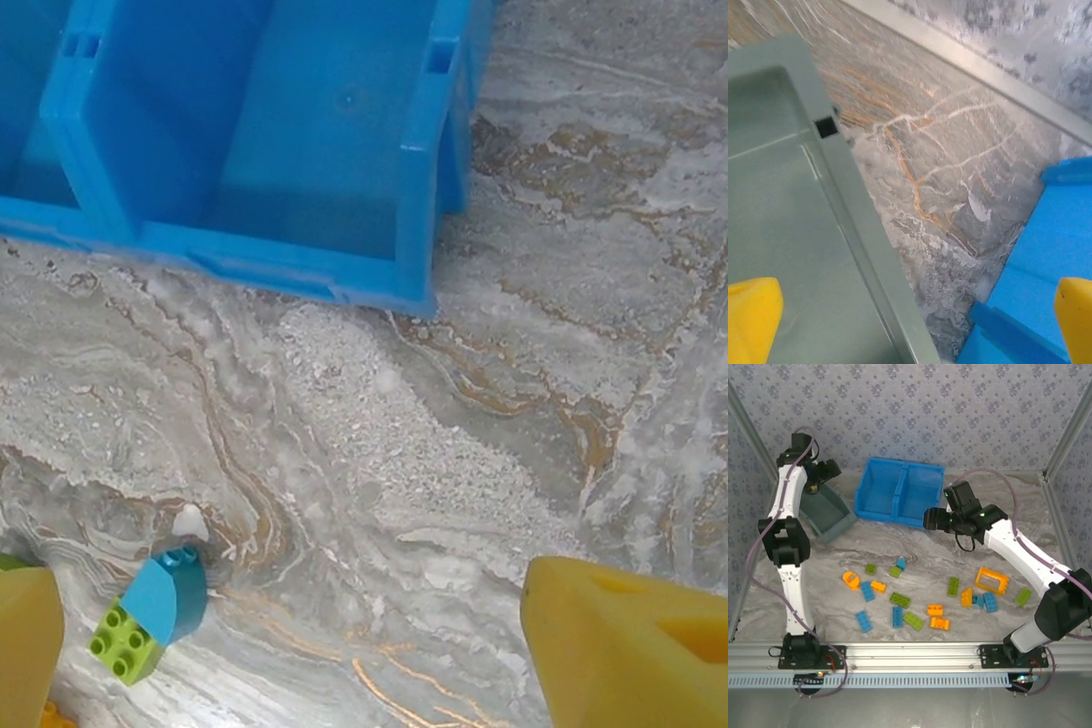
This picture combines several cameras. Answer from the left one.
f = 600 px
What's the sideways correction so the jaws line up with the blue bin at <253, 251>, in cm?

left 1.4 centimetres

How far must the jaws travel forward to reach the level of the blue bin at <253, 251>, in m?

0.181 metres

